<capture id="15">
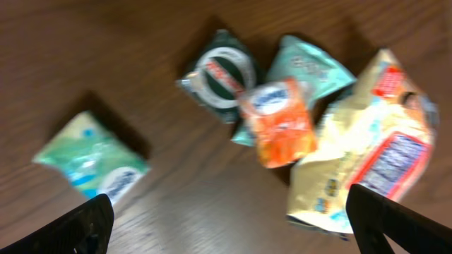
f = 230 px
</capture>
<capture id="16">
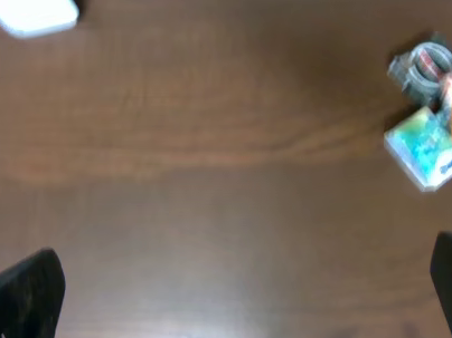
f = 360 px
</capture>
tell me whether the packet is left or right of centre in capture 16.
right

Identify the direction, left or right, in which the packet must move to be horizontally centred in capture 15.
right

